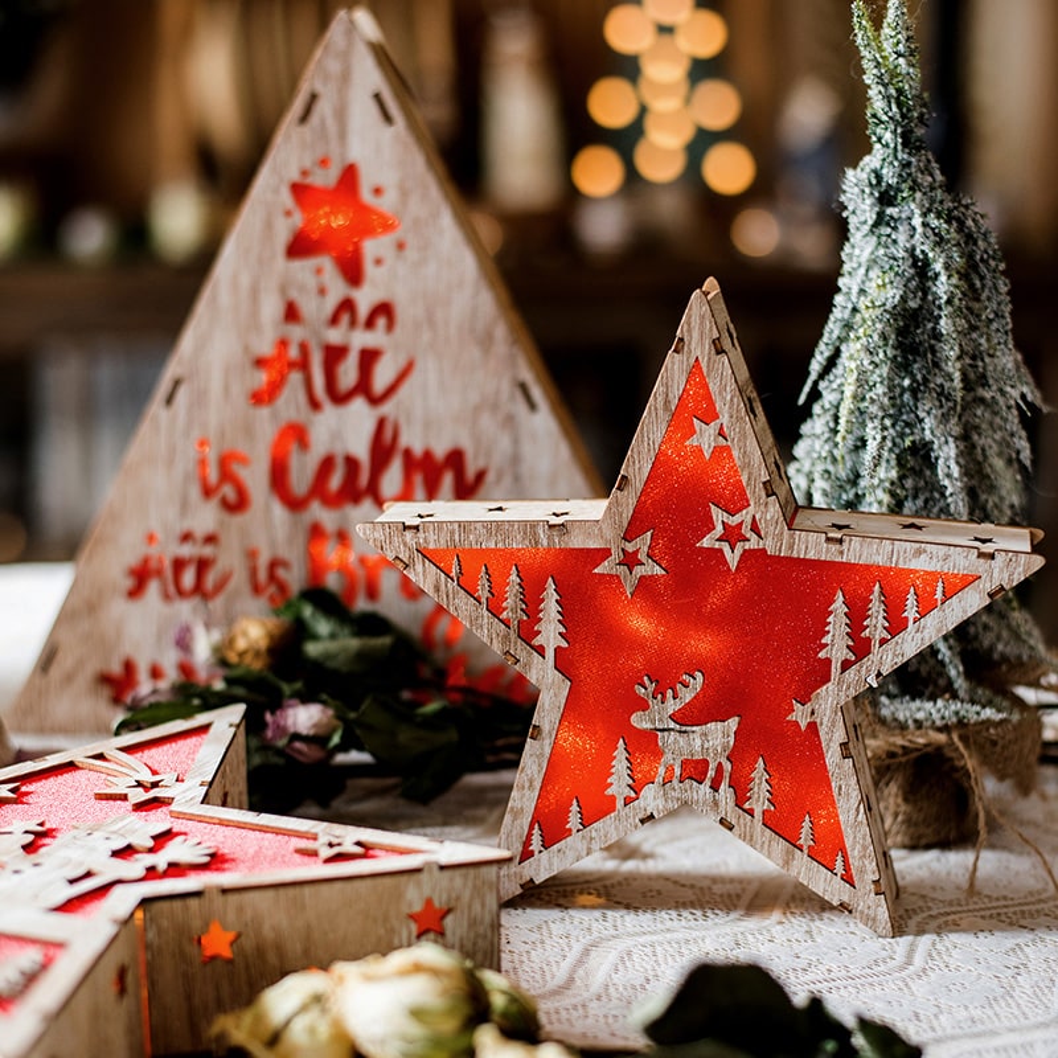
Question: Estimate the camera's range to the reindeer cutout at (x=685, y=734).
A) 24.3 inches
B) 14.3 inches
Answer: A

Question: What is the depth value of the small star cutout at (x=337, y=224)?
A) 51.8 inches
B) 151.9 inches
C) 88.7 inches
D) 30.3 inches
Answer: D

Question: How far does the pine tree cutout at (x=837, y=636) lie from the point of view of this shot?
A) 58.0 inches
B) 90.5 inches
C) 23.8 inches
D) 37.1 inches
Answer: C

